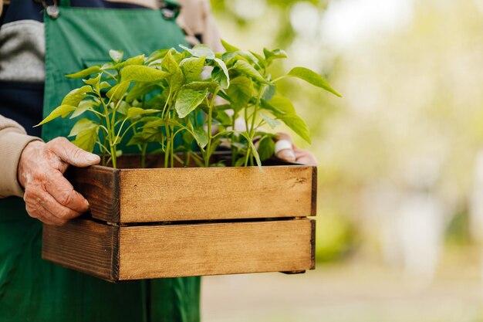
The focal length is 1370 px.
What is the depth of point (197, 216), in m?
1.778
